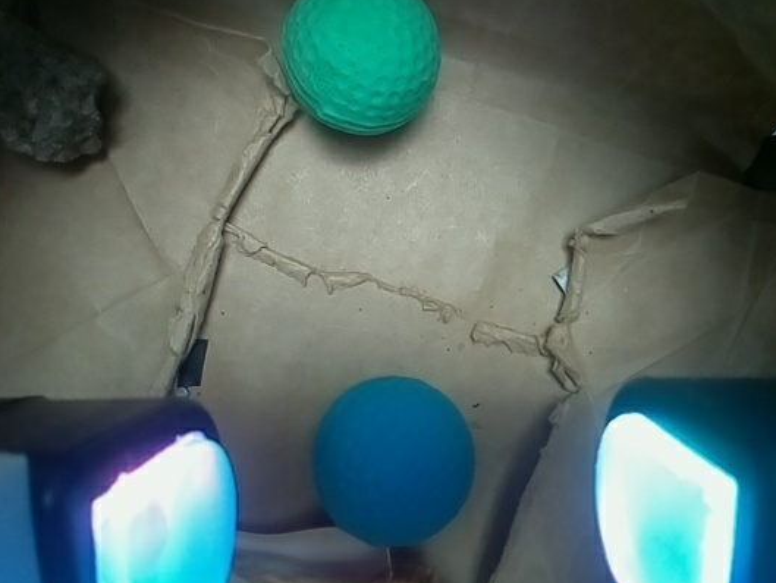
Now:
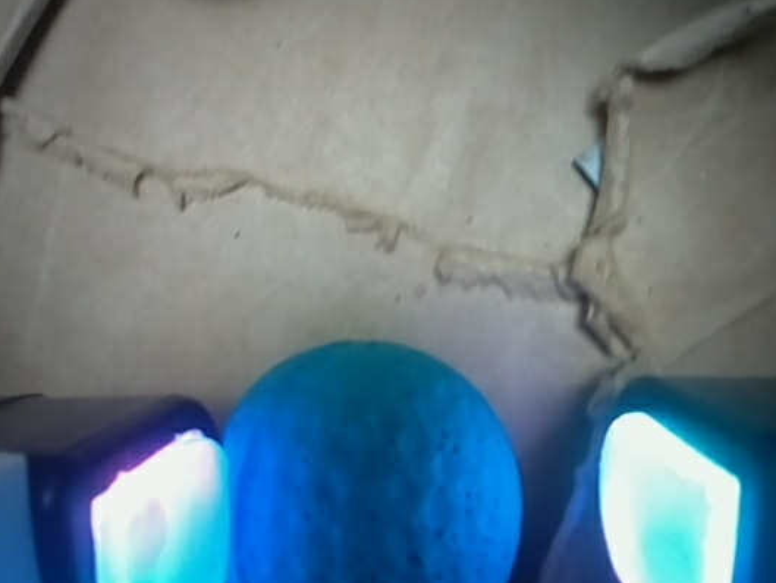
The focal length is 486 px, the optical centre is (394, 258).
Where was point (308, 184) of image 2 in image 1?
[402, 282]
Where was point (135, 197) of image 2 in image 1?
[304, 286]
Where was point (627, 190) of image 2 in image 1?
[581, 297]
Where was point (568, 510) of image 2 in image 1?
[536, 471]
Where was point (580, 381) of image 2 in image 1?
[547, 400]
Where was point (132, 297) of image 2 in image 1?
[300, 342]
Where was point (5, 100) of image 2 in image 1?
[228, 225]
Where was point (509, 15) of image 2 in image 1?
[522, 188]
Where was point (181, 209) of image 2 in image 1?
[330, 293]
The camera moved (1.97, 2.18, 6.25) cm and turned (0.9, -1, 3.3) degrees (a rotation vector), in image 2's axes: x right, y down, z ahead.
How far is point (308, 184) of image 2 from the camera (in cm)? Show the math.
Match in image 1: (402, 282)
Lens distortion: small
Corrected for the turn = (402, 282) rotated by (-0.9, 1, -3.3) degrees = (412, 289)
Shift in y = 289 − 184 = 105 px
Pixels from centre = 289 − 258 = 31 px
Depth = (focal length × move down − pixels from centre × move ahead) / shift = (486 × 2.18 − 31 × 6.25) / 105 = (1059.48 − 193.75) / 105 = 865.73 / 105 = 8.2 cm
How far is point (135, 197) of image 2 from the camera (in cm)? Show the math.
Match in image 1: (304, 286)
Lens distortion: small
Corrected for the turn = (304, 286) rotated by (-0.9, 1, -3.3) degrees = (315, 298)
Shift in x = 315 − 135 = 180 px
Pixels from centre = 315 − 394 = -79 px
Depth = (focal length × move right − pixels from centre × move ahead) / shift = (486 × 1.97 − (-79) × 6.25) / 180 = (957.42 − (-493.75)) / 180 = 1451.17 / 180 = 8.1 cm
